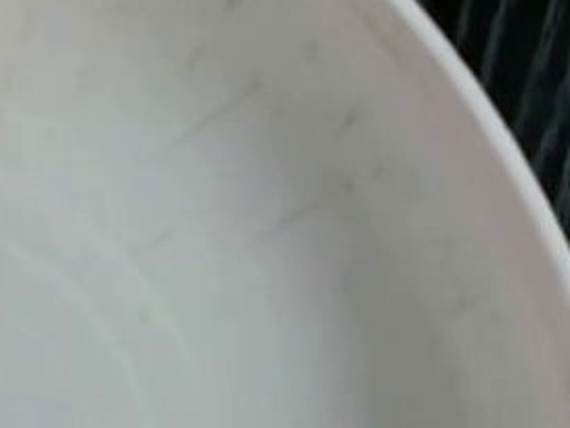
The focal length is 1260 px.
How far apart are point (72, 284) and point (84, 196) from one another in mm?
10

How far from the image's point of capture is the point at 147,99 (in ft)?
0.462

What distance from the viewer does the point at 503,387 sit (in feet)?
0.482

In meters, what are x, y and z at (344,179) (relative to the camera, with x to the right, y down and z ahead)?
(0.007, -0.004, 0.145)

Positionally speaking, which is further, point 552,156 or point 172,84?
point 552,156

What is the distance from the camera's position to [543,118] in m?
0.187

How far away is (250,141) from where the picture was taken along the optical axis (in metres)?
0.143

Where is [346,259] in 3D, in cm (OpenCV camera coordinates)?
(0.7, 0.5, 14.6)

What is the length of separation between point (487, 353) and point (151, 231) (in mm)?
40

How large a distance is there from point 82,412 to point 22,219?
0.023 metres

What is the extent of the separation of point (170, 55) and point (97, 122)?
1.1 cm

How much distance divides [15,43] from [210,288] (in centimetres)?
3.5

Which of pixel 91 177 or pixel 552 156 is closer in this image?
pixel 91 177

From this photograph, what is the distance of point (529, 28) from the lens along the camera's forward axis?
186mm

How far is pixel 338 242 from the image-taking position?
14.6 cm

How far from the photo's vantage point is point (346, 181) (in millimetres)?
145

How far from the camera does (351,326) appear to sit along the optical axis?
147 millimetres

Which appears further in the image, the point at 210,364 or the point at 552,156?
the point at 552,156

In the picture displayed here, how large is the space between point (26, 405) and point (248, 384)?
0.084 feet

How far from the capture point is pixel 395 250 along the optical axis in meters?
0.146

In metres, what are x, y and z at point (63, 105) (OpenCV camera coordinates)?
(-0.024, -0.012, 0.140)
